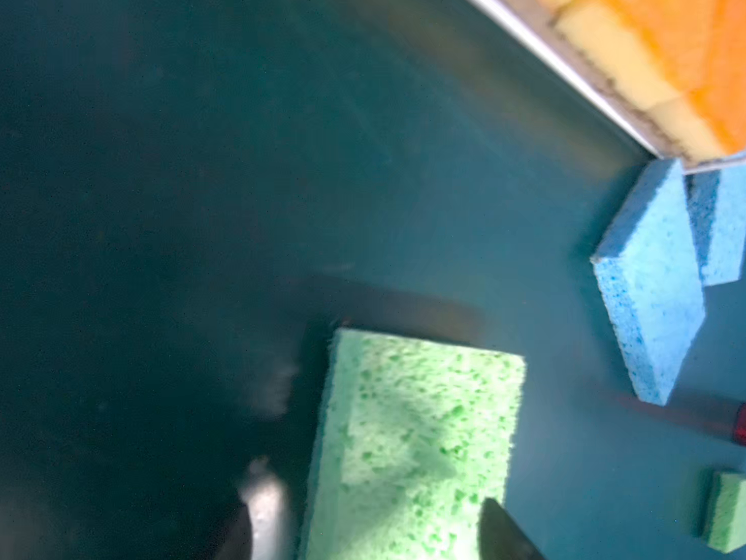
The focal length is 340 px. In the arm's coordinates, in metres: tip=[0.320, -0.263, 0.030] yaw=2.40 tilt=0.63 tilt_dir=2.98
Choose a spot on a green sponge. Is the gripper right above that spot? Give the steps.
Green sponge: at (420, 400)
Going straight down, the gripper lands at: (359, 511)
Gap right in the picture ≈ 0.022 m
Gap up in the picture ≈ 0.025 m
Picture right, in the arm's axes = (cos(yaw), sin(yaw)) = (cos(2.40), sin(2.40)) = (-0.737, 0.675)
Picture up, in the arm's axes = (-sin(yaw), cos(yaw)) = (-0.675, -0.737)
Move = gap right · picture right + gap up · picture up = 0.022 · (-0.737, 0.675) + 0.025 · (-0.675, -0.737) = (-0.033, -0.004) m
Target = tip + move = (0.320, -0.263) + (-0.033, -0.004) = (0.287, -0.267) m
Distance to move = √((-0.033)² + (-0.004)²) = 0.033 m
Lined up (within 0.02 m)? 0.033 ≥ 0.02, so no
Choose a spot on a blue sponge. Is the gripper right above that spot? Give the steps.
Blue sponge: at (644, 260)
Going straight down, the gripper lands at: (359, 511)
Gap right in the picture ≈ 0.171 m
Gap up in the picture ≈ 0.066 m
Picture right, in the arm's axes = (cos(yaw), sin(yaw)) = (cos(2.40), sin(2.40)) = (-0.737, 0.675)
Picture up, in the arm's axes = (-sin(yaw), cos(yaw)) = (-0.675, -0.737)
Move = gap right · picture right + gap up · picture up = 0.171 · (-0.737, 0.675) + 0.066 · (-0.675, -0.737) = (-0.171, 0.067) m
Target = tip + move = (0.320, -0.263) + (-0.171, 0.067) = (0.149, -0.196) m
Distance to move = √((-0.171)² + 0.067²) = 0.184 m
Lined up (within 0.02 m)? 0.184 ≥ 0.02, so no
